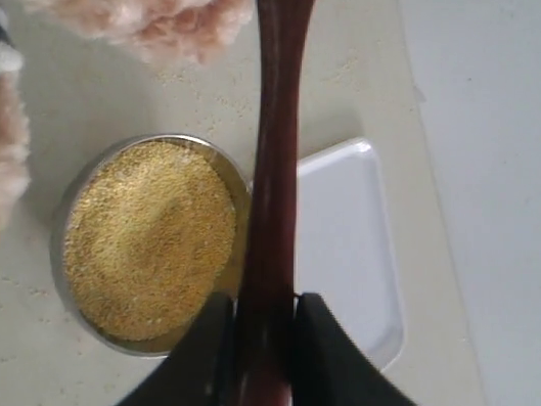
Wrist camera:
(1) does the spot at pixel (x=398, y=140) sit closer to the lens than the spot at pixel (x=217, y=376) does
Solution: Nope
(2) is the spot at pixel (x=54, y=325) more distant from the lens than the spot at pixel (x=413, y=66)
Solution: Nope
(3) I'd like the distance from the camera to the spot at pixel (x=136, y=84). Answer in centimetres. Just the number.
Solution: 35.6
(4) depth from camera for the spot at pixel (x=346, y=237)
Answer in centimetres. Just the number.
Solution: 52.4
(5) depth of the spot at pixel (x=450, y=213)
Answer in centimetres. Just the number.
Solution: 64.6
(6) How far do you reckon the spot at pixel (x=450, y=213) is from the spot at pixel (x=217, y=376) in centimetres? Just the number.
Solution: 61.3
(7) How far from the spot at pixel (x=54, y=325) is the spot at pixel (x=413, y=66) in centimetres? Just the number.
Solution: 46.4
